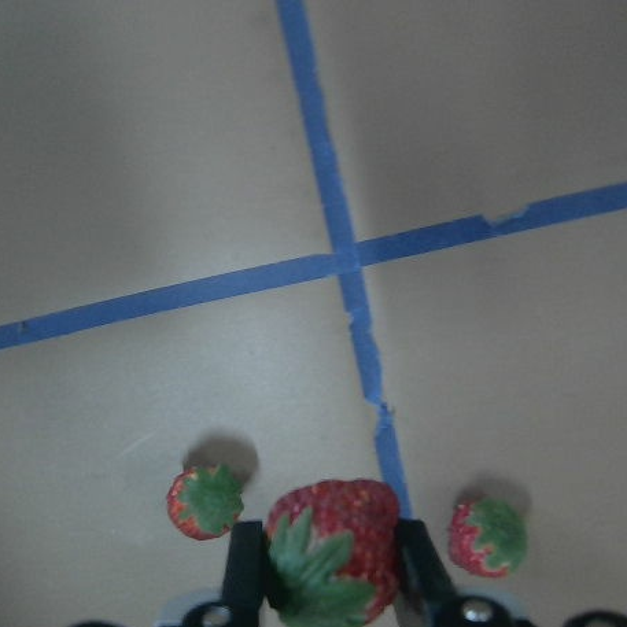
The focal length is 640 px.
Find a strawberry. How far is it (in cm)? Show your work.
Pixel: (329, 527)
Endpoints: (272, 564), (397, 559)
Apparent size = √((397 - 272)² + (564 - 559)²) = 125 px
Physical size ≈ 2.7 cm
Distance from the camera = focal length · physical size / apparent size = 640 · 2.7 / 125 = 13.8 cm
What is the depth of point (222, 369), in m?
0.266
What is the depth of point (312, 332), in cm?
25.8
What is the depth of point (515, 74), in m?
0.225
